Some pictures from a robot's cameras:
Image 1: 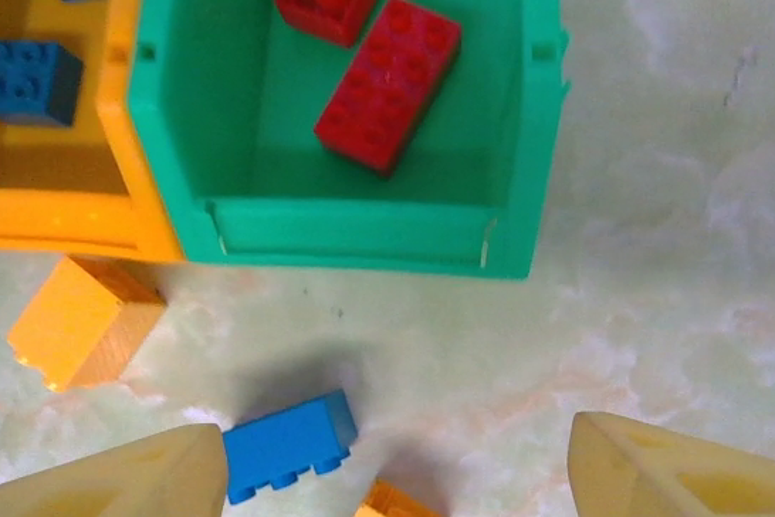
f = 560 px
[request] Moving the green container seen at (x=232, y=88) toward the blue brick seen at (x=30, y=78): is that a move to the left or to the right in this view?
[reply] left
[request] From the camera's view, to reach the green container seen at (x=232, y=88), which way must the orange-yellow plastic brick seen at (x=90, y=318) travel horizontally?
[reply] right
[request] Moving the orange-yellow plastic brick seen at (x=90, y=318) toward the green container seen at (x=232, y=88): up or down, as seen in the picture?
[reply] up
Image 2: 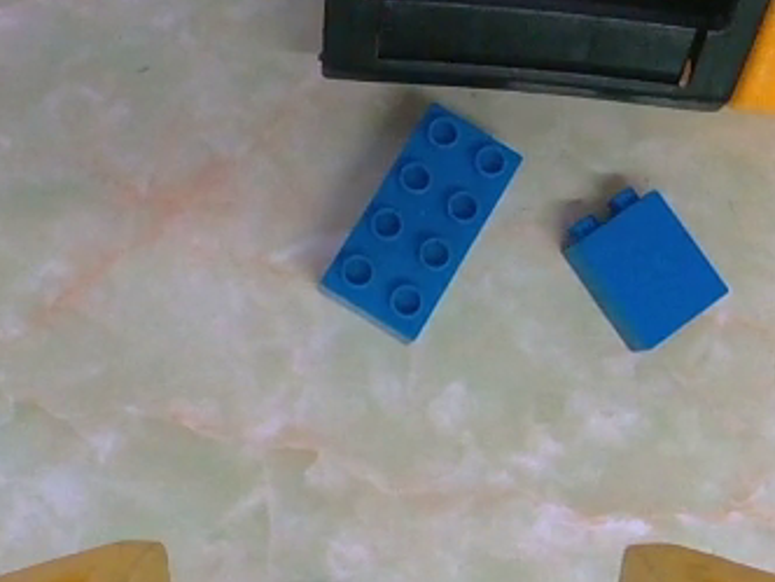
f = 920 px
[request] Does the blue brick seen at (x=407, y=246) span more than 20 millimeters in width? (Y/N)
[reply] Y
